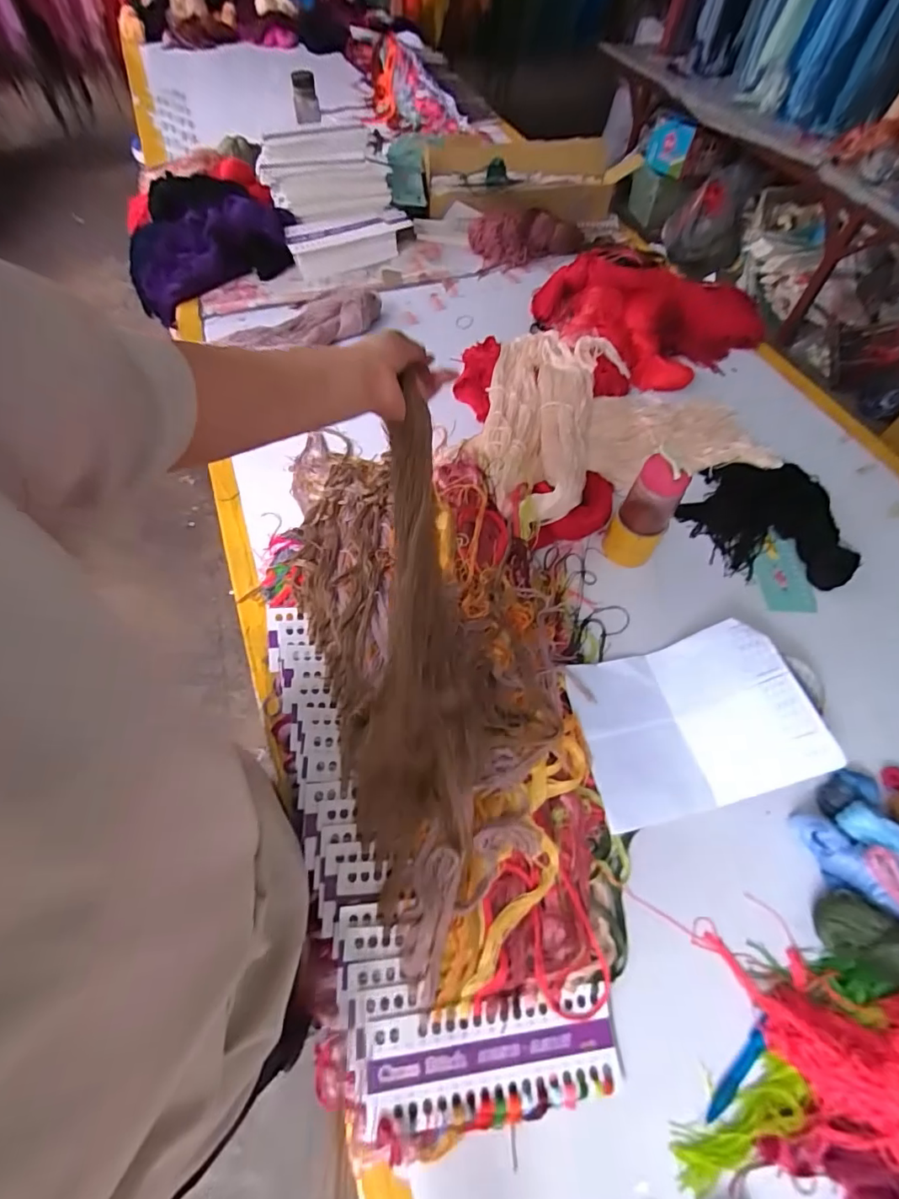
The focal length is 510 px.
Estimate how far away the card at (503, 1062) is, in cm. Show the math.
Edges: (355, 1086), (617, 1042)
Physical size ≈ 25.3 cm
Apparent size = √((617 - 355)² + (1086 - 1042)²) = 266 px
Distance from the camera = focal length · physical size / apparent size = 510 · 25.3 / 266 = 48.5 cm
